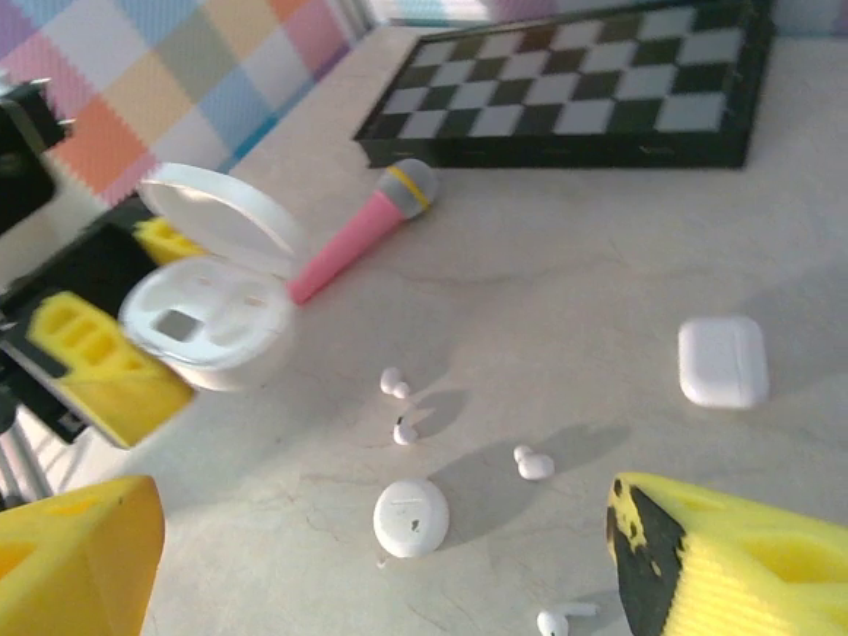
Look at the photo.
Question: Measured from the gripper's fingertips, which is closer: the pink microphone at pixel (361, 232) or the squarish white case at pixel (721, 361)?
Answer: The squarish white case.

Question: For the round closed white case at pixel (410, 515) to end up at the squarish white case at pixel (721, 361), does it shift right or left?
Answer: Right.

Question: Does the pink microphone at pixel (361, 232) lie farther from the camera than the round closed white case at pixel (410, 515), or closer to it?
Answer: Farther.

